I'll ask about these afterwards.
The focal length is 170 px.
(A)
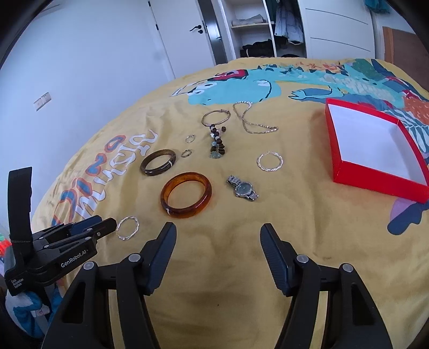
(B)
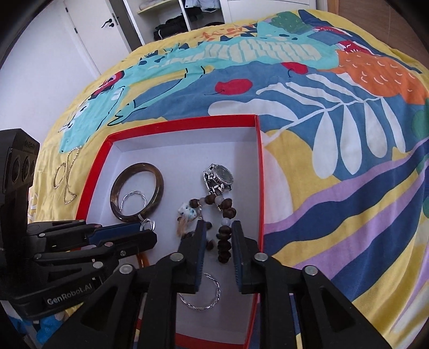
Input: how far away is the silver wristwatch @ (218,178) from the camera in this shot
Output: Relative to the camera, the silver wristwatch @ (218,178) sits at a depth of 154 mm.
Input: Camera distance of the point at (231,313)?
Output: The depth at the point at (231,313) is 109 mm.
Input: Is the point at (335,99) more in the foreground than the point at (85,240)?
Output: No
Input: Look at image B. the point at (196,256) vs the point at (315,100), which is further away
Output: Of the point at (196,256) and the point at (315,100), the more remote from the camera is the point at (315,100).
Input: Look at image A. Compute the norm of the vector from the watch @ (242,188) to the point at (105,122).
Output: The distance of the watch @ (242,188) from the point at (105,122) is about 1749 mm.
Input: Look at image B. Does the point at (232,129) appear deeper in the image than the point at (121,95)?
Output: No
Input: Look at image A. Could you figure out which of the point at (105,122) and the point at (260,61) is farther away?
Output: From the camera's viewpoint, the farther of the point at (105,122) and the point at (260,61) is the point at (105,122).
